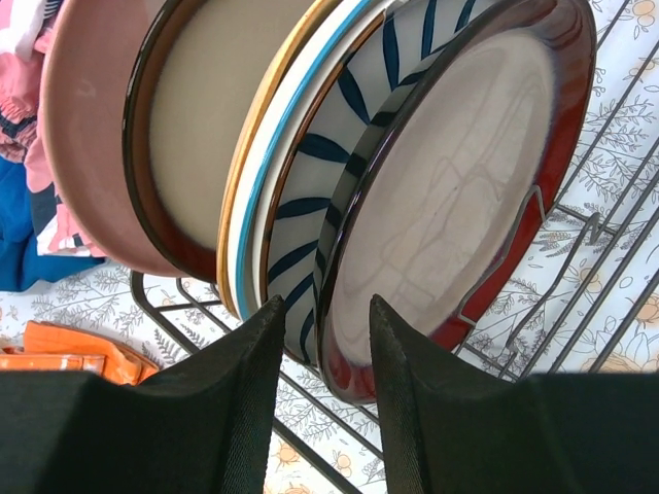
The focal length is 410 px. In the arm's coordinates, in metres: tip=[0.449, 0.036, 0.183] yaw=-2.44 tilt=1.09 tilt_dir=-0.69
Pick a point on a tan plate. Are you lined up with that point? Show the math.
Tan plate: pixel (291, 46)
Where the gripper would land if lowered straight down: (400, 315)
Gap right in the image ≈ 0.003 m
Gap up in the image ≈ 0.079 m
Image right, in the arm's axes = (cos(yaw), sin(yaw)) = (cos(-2.44), sin(-2.44)) = (-0.764, -0.645)
Image up, in the arm's axes = (-sin(yaw), cos(yaw)) = (0.645, -0.764)
Move = gap right × image right + gap up × image up = 0.003 × (-0.764, -0.645) + 0.079 × (0.645, -0.764) = (0.049, -0.062) m
Target = tip + move = (0.449, 0.036) + (0.049, -0.062) = (0.498, -0.026) m
Length of the move = √(0.049² + (-0.062)²) = 0.079 m
Lined up (within 0.02 m)? 0.079 ≥ 0.02, so no
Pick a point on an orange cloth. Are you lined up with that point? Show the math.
Orange cloth: pixel (54, 347)
Where the gripper would land if lowered straight down: (400, 315)
Gap right in the image ≈ -0.319 m
Gap up in the image ≈ -0.028 m
Image right, in the arm's axes = (cos(yaw), sin(yaw)) = (cos(-2.44), sin(-2.44)) = (-0.764, -0.645)
Image up, in the arm's axes = (-sin(yaw), cos(yaw)) = (0.645, -0.764)
Move = gap right × image right + gap up × image up = -0.319 × (-0.764, -0.645) + (-0.028) × (0.645, -0.764) = (0.226, 0.227) m
Target = tip + move = (0.449, 0.036) + (0.226, 0.227) = (0.675, 0.263) m
Length of the move = √(0.226² + 0.227²) = 0.320 m
Lined up (within 0.02 m)? 0.320 ≥ 0.02, so no
